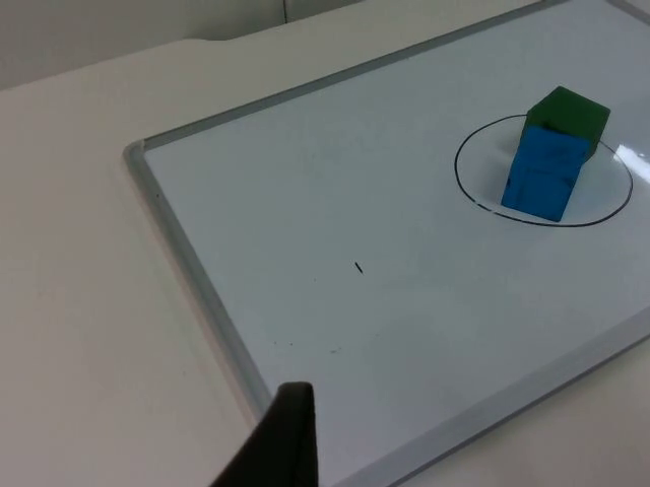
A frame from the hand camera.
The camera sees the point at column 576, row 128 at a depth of 19.9 inches.
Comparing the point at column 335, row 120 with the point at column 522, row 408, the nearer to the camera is the point at column 522, row 408.
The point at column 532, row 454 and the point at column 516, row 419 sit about 0.9 inches from each other.
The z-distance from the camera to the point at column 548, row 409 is 16.0 inches.
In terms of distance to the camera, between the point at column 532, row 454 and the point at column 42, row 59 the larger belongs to the point at column 42, row 59.
